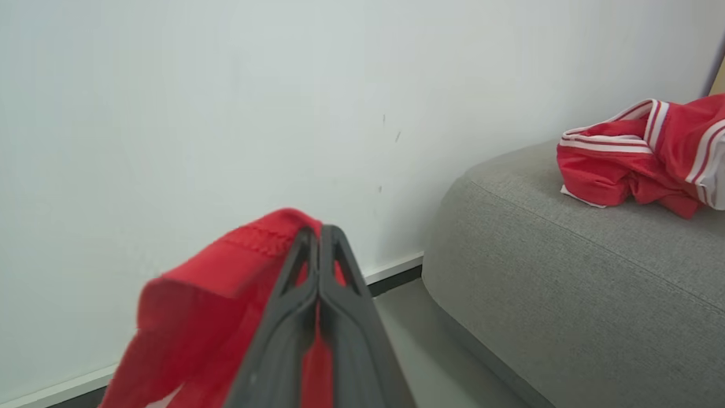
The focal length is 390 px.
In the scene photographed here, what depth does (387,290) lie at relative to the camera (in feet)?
2.658

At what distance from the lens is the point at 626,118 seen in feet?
1.685

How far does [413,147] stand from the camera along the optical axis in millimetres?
702

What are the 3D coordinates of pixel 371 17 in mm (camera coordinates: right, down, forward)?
(13, -264, 555)

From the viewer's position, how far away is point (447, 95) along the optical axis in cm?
69.9

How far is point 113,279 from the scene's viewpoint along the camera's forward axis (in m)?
0.474

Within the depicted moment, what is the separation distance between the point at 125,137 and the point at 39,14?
144 millimetres

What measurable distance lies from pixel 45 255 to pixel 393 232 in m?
0.567

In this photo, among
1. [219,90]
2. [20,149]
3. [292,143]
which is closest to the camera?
[20,149]

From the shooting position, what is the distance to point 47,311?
43.5cm

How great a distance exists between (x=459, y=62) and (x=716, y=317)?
0.497m

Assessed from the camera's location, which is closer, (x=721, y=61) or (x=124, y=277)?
(x=124, y=277)

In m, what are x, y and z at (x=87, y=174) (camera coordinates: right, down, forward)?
(-0.325, -0.036, 0.413)

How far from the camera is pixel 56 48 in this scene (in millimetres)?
356

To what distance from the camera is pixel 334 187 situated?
63.5cm

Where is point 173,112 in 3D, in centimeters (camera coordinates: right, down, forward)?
(-23.1, -11.3, 44.6)

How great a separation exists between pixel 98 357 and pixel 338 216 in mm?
435

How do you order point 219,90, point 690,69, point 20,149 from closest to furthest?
point 20,149, point 219,90, point 690,69

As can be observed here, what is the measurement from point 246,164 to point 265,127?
2.26 inches

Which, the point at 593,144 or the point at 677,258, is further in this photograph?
the point at 593,144

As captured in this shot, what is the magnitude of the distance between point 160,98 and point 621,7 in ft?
3.154

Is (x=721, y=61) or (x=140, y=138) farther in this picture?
(x=721, y=61)

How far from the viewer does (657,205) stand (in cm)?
47.6
